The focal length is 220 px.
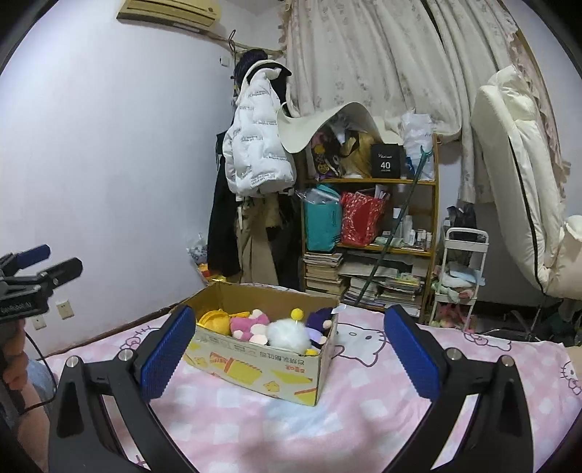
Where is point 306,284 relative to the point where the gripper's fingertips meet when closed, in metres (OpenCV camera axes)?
(0.093, 0.203, 1.109)

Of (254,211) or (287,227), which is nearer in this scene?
(254,211)

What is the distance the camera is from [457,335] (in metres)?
0.36

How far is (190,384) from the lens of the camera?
0.938ft

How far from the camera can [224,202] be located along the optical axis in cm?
113.7

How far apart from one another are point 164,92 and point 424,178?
1.48m

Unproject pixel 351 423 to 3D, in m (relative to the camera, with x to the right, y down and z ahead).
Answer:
(0.083, 0.243, 0.219)

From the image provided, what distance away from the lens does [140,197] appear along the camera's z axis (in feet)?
3.28

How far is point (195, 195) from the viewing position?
126.2 centimetres

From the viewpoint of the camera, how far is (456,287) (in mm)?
714

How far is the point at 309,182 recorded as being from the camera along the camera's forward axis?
1117 millimetres

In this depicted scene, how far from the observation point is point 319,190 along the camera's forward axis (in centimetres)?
107.3

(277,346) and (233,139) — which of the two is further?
(233,139)

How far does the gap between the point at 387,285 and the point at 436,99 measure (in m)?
1.02

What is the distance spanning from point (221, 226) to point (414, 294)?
1.06 metres

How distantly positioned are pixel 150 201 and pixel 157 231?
174 millimetres

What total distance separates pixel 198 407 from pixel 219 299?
0.22 metres

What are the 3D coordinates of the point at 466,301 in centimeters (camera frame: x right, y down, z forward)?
(71.5, 24.0, 67.8)

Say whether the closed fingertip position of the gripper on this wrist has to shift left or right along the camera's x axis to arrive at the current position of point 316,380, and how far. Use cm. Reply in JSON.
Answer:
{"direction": "right", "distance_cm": 3.2}

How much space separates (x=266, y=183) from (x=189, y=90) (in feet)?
3.08

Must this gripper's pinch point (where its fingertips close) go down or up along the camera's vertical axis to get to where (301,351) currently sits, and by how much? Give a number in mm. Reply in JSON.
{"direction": "down", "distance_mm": 94}

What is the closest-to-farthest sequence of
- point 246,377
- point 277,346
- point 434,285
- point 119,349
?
point 277,346 → point 246,377 → point 119,349 → point 434,285

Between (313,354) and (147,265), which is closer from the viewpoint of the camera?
(313,354)

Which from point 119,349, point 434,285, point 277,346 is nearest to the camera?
point 277,346

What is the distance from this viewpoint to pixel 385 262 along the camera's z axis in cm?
107.3

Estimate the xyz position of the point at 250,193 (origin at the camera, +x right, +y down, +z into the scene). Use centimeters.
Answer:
(-17.0, -20.8, 95.0)

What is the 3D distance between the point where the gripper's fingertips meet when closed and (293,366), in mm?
158
